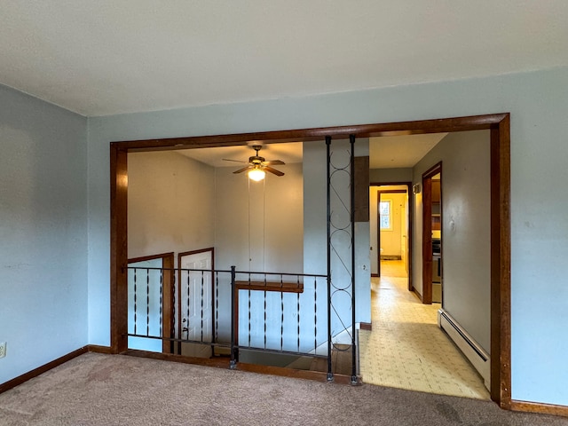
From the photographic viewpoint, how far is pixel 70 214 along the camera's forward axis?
258 cm

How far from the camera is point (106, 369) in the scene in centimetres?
238

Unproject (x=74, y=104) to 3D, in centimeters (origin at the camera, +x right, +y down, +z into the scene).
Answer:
(-176, -91, 245)

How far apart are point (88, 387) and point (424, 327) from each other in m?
3.29

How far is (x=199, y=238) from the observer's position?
517cm

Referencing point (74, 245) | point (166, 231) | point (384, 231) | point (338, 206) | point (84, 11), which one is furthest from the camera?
point (384, 231)

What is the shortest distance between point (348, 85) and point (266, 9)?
0.95 meters

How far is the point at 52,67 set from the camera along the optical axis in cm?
184

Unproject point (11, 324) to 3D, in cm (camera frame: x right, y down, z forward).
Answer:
(-198, 81, 212)

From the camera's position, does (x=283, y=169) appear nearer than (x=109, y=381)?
No

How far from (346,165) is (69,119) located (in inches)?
107

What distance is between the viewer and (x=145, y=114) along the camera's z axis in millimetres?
2617

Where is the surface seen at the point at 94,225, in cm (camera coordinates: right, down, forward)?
(-178, 12, 274)

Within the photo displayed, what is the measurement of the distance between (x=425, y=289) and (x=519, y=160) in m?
2.88

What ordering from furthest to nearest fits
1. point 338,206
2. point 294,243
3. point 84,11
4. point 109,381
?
1. point 294,243
2. point 338,206
3. point 109,381
4. point 84,11

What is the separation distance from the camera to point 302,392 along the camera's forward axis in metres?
2.06

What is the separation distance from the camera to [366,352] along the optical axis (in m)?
2.69

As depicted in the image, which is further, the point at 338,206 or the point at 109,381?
the point at 338,206

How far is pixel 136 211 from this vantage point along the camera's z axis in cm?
372

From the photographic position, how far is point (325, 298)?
11.6 feet

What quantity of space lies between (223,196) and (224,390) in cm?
399

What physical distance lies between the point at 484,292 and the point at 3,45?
3.60m

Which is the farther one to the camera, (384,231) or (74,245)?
(384,231)
